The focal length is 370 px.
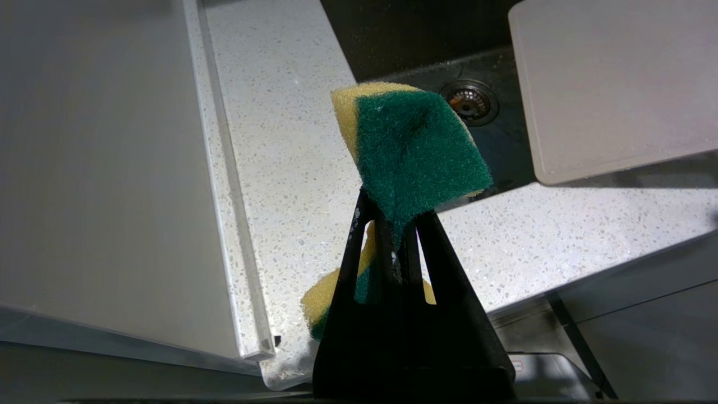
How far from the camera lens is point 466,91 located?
72.4 centimetres

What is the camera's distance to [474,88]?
727 millimetres

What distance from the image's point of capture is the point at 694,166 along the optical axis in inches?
13.72

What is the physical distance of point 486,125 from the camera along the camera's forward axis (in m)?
0.684

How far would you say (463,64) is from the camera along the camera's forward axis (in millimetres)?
753

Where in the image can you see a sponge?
(415,151)

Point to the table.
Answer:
(291,168)
